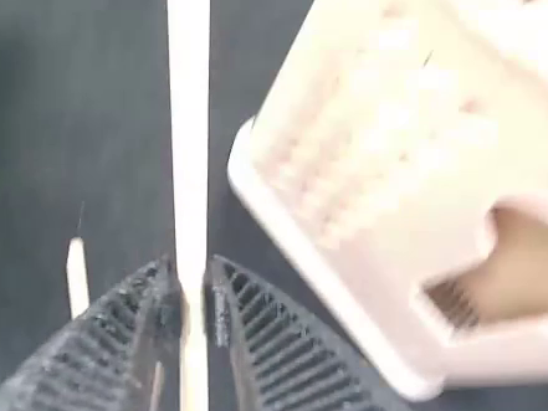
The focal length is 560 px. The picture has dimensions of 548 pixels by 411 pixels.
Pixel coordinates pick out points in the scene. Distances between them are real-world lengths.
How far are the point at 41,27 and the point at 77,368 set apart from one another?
216mm

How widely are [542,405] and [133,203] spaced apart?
0.674ft

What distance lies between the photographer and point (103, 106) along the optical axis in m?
0.256

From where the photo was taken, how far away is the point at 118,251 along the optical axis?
237 millimetres

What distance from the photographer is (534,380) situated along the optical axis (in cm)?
26.8

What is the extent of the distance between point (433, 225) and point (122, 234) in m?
0.130

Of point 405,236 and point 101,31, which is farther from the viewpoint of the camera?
point 101,31

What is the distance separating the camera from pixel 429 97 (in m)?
0.151

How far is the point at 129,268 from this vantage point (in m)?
0.236

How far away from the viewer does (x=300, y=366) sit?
9.6 centimetres

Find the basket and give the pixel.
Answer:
(364,159)

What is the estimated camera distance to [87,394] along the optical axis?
0.284 feet

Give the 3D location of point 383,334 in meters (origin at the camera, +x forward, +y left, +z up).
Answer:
(0.253, -0.048, -0.057)

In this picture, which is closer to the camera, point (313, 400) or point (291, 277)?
point (313, 400)

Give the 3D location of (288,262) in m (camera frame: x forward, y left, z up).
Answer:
(0.256, -0.007, -0.026)

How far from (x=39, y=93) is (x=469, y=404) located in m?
0.236

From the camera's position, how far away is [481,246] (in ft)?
0.547

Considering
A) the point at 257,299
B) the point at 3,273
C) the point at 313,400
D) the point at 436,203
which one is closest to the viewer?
the point at 313,400
